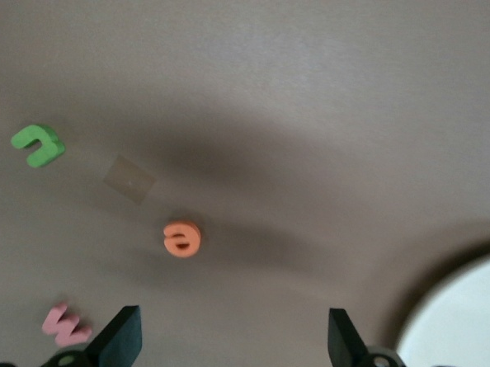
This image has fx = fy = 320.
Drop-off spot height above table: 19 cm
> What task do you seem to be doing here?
Probably picking up small letter-shaped pieces
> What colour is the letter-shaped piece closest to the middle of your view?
It is orange.
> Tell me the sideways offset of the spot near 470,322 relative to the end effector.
right by 17.9 centimetres
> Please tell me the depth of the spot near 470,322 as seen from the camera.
24.9 centimetres
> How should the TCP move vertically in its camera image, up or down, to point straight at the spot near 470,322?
down
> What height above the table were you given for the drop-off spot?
19 cm
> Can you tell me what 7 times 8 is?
7 times 8 is 56.
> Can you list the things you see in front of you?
I see three small letter-shaped pieces, a faint square patch, part of a round white object and the tips of my gripper.
